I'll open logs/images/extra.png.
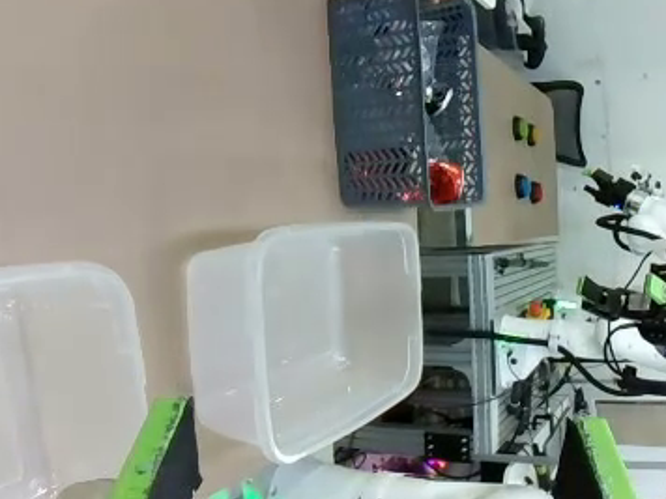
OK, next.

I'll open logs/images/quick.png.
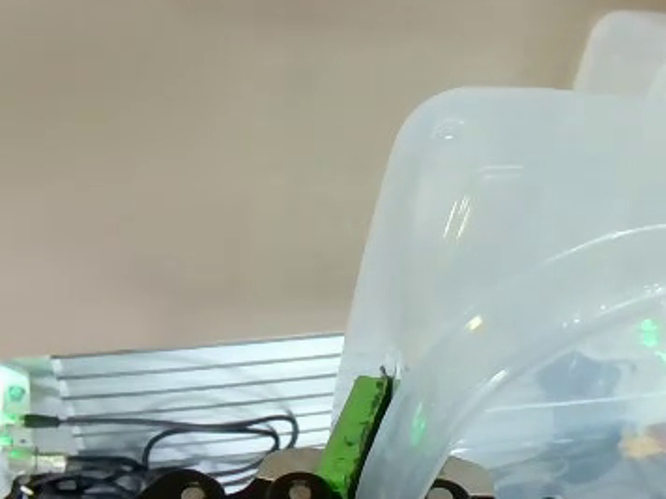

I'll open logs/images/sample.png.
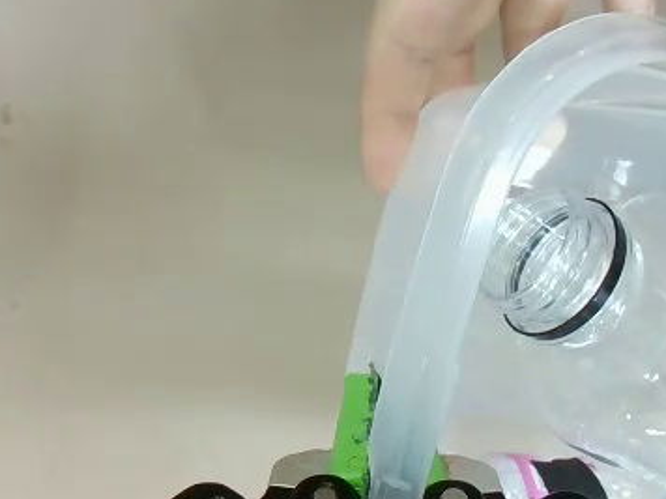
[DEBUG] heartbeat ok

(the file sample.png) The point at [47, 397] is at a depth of 0.33 m.
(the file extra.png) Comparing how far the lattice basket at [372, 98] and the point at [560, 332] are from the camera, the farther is the point at [560, 332].
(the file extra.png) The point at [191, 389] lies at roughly 0.62 m from the camera.
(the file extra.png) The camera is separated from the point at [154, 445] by 0.13 m.
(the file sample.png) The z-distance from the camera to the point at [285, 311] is 0.35 m.
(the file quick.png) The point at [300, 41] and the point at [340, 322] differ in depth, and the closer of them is the point at [300, 41].
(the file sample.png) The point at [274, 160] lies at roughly 0.32 m from the camera.
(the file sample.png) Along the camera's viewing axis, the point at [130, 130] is 0.30 m out.
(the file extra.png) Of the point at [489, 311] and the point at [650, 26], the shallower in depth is the point at [489, 311].
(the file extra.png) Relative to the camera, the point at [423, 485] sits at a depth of 0.88 m.
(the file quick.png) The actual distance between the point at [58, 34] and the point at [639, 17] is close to 0.32 m.
